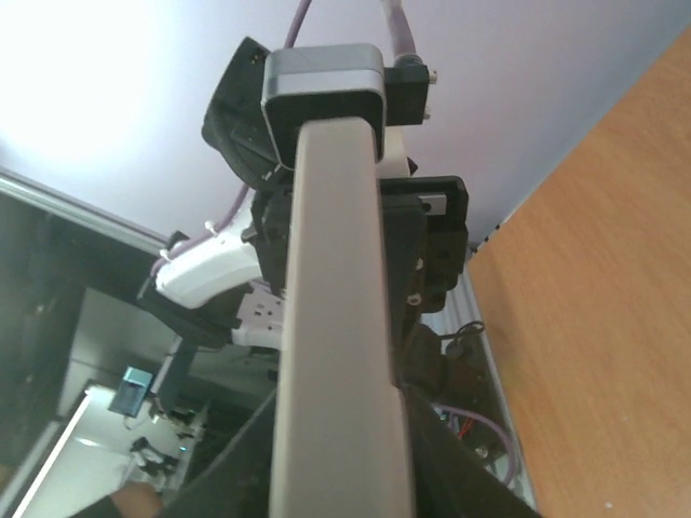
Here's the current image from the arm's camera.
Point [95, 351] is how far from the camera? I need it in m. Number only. 3.533
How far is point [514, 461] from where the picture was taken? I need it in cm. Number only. 47.2
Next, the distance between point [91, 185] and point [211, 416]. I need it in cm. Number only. 296.8
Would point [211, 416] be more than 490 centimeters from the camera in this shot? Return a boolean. false
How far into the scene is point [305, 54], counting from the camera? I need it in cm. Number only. 14.7
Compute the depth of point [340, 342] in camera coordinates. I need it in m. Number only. 0.071
